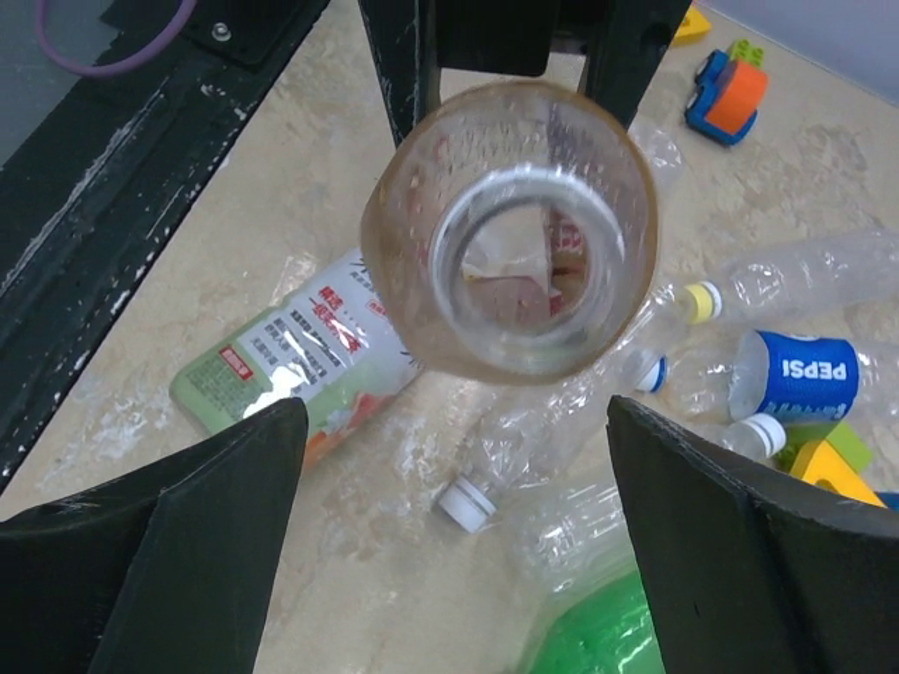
Question: What is the depth value of the green bottle @ (604, 635)?
1. 7 inches 2. 12 inches
Answer: 2

Question: How much is the distance from the yellow cap @ (704, 294) to the white cap @ (464, 501)?
1. 9 inches 2. 1 inch 3. 2 inches 4. 5 inches
Answer: 1

Question: Which is closer to the camera if you compare the yellow cap @ (704, 294) and the white cap @ (464, 501)?
1. the yellow cap 2. the white cap
Answer: 2

